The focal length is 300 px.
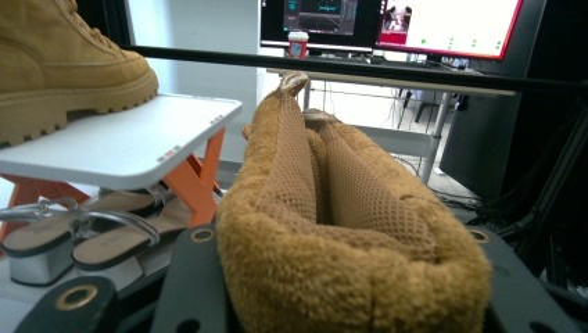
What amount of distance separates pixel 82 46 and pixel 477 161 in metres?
1.70

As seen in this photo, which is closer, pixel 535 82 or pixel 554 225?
pixel 535 82

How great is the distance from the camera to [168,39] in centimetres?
162.5

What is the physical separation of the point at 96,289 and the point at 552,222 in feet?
4.41

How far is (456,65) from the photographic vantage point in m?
1.45

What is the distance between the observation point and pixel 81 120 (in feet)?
1.13

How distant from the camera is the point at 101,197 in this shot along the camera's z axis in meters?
0.46

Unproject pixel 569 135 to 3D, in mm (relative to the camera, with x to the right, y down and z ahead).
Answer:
(905, -101, 982)

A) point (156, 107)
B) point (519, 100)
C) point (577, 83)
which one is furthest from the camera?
point (519, 100)

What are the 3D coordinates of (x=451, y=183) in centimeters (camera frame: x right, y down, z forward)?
(99.0, 11.2, 188.2)

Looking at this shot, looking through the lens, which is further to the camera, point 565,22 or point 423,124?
point 423,124

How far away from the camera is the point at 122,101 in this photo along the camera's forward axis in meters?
0.38

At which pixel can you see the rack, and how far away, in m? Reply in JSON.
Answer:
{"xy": [139, 146], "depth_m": 0.280}

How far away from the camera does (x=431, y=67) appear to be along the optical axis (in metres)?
1.46

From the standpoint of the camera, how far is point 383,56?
157.5cm

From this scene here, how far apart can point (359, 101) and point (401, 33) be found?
44.1cm

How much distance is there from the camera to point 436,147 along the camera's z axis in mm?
1633

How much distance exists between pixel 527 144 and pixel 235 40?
56.47 inches
